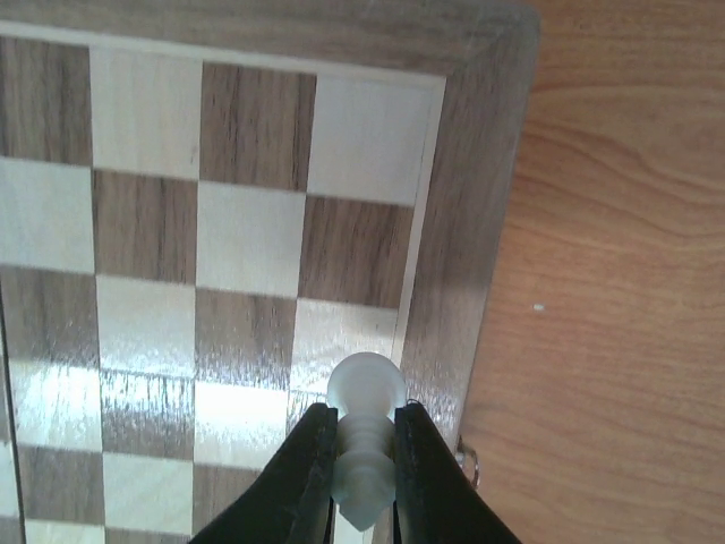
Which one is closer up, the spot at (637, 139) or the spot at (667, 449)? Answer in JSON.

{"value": "spot at (637, 139)"}

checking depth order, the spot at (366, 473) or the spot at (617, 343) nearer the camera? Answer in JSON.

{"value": "spot at (366, 473)"}

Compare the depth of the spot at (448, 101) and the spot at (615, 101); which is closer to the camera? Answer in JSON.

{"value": "spot at (448, 101)"}

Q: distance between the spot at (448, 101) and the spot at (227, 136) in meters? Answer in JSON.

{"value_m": 0.059}

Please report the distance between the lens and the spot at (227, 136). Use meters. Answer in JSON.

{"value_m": 0.118}

